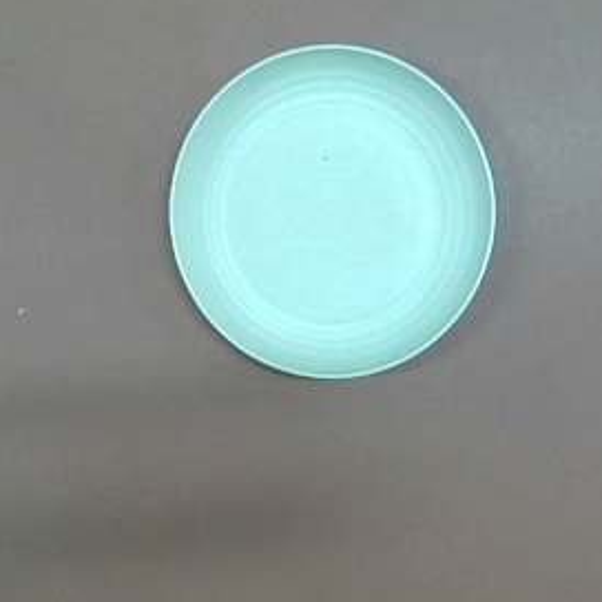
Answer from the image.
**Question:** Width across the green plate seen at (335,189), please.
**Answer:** 226 mm

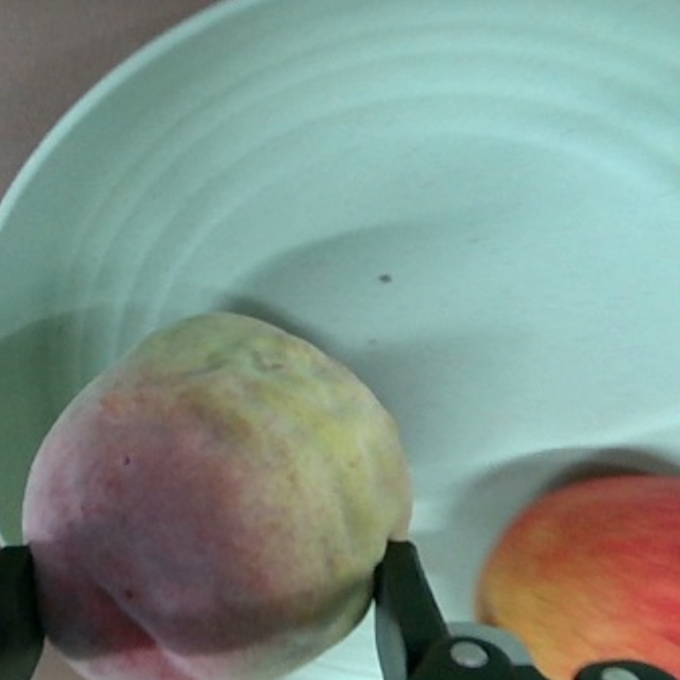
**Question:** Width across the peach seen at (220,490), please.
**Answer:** 74 mm

